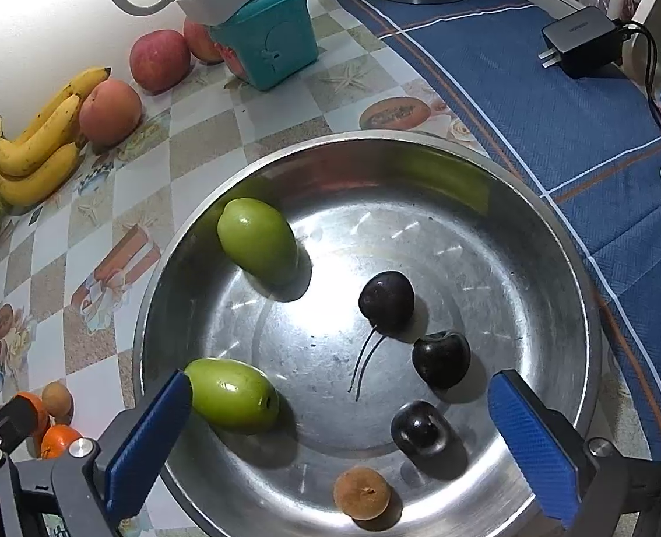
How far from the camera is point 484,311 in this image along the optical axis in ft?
0.57

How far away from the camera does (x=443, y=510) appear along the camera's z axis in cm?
13.4

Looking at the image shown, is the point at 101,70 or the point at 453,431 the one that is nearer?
the point at 453,431

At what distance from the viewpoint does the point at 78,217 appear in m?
0.29

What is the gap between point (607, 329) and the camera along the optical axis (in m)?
0.15

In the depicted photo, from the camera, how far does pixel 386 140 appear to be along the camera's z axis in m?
0.19

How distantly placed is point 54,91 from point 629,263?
0.64m

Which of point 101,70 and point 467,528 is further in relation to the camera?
point 101,70

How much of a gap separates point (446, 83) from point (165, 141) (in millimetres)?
253

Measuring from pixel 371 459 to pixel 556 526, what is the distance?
0.352ft

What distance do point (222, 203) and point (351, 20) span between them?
0.27m

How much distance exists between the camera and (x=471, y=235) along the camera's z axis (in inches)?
7.44

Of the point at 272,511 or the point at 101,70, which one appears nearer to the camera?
the point at 272,511

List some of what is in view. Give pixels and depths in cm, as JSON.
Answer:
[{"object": "black charger", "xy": [582, 42], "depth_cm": 19.4}, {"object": "steel bowl", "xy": [561, 243], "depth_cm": 14.4}, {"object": "small brown fruit", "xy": [362, 491], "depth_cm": 13.2}]

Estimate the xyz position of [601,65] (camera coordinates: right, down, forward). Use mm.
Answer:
(237, -180, 208)

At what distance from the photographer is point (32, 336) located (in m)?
0.25

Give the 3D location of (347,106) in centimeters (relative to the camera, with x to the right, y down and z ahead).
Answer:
(1.3, -12.6, 25.8)

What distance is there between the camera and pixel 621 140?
0.634 feet
